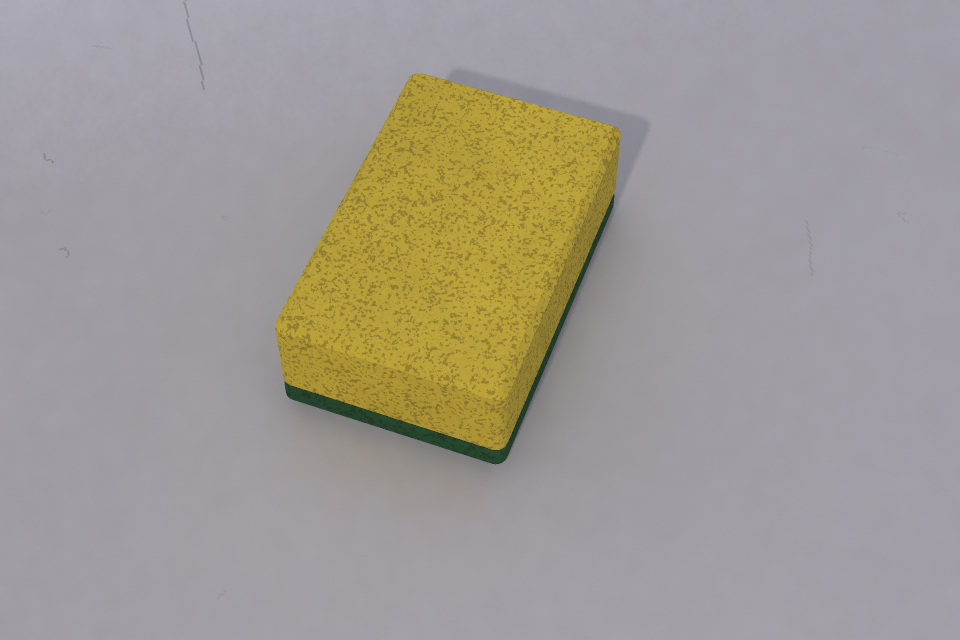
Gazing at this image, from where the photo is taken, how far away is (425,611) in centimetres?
41.6

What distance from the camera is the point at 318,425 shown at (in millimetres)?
448

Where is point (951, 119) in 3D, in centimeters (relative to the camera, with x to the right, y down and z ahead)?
(14.2, -6.0, 51.2)

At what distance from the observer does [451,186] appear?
0.453m

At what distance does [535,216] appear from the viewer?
44.7 centimetres

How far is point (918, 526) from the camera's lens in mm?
431

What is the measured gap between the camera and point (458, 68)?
524mm

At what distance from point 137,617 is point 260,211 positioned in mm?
130

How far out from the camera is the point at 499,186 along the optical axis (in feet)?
1.485

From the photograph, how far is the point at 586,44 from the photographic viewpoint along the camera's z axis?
53.0 centimetres

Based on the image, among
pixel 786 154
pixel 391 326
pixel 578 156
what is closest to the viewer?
pixel 391 326

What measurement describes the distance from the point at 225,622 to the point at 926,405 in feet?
0.629

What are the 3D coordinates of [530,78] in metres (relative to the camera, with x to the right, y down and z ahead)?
(0.016, -0.074, 0.522)

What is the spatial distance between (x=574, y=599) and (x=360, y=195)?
0.120m

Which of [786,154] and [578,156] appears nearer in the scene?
[578,156]

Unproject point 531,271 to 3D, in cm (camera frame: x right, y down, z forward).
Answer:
(1.3, -1.2, 43.6)

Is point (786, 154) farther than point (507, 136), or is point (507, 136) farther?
point (786, 154)

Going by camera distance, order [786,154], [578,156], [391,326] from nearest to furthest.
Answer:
1. [391,326]
2. [578,156]
3. [786,154]

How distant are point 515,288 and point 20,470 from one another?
136mm

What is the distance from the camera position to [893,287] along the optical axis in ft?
1.559

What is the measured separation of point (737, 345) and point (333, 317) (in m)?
0.113

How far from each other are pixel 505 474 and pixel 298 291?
0.233 ft
